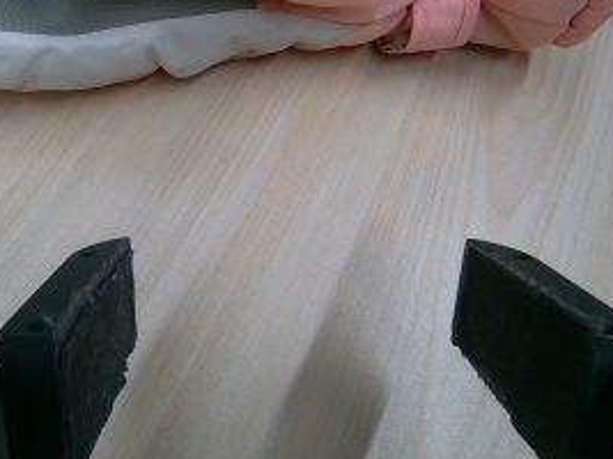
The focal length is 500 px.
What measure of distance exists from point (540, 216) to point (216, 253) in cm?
9.7

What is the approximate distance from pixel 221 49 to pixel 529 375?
0.115m

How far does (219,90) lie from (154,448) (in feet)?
0.335

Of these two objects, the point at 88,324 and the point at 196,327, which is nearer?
the point at 88,324

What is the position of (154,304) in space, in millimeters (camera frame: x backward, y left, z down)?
(-119, 38, 18)

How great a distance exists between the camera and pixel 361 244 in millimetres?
139

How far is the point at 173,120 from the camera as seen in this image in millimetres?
144

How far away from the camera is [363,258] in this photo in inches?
5.41

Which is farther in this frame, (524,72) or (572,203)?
(524,72)

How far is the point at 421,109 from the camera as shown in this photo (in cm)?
16.5

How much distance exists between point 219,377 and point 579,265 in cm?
10.8

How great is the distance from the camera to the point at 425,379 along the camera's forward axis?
0.415 ft

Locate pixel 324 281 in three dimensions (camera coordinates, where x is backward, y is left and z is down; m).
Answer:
(-0.132, -0.004, 0.014)

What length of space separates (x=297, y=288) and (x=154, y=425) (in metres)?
0.048

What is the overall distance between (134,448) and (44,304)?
5.6 cm

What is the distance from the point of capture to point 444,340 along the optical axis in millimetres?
132

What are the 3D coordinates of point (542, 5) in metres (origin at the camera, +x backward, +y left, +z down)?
(-0.150, -0.066, -0.063)

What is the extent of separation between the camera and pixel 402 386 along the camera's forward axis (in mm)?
124

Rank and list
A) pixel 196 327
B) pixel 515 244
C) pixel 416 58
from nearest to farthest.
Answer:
pixel 196 327 < pixel 515 244 < pixel 416 58

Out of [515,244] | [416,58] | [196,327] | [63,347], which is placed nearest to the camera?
[63,347]

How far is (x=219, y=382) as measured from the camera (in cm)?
11.5

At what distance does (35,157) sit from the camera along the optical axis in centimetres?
12.9

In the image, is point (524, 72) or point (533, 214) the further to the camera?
point (524, 72)
